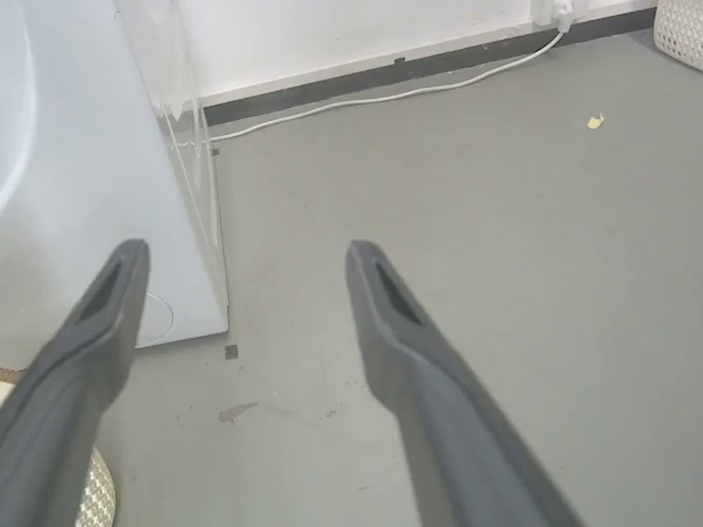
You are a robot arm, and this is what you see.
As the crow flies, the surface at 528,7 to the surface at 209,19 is 60.4 cm.
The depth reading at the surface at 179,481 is 51.4 cm.
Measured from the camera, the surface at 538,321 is 64.5 cm away.
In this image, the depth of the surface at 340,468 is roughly 53.0 cm.
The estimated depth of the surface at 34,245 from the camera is 43.0 cm.
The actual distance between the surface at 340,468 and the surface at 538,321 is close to 28.8 cm.
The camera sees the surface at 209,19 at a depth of 83.6 cm.
